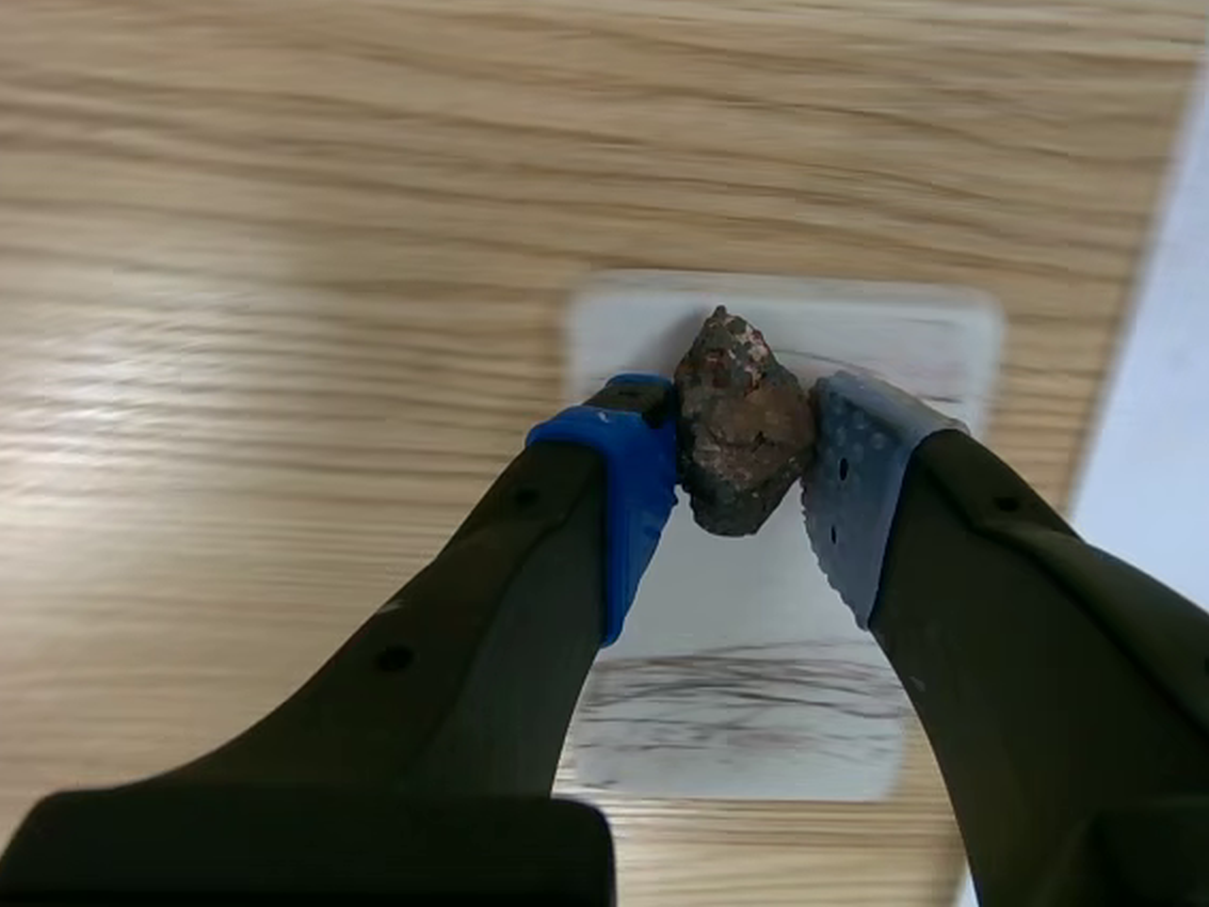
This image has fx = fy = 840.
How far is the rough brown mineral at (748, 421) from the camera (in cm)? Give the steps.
Actual span ≈ 2.2 cm
Opposite edges: (678, 424), (812, 419)
Span in pixels = √((812 - 678)² + (424 - 419)²) = 134 px
Depth = focal length · actual span / span in pixels = 840 · 2.2 / 134 = 13.8 cm
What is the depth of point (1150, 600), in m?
0.084
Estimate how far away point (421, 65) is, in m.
0.111
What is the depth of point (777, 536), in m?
0.135
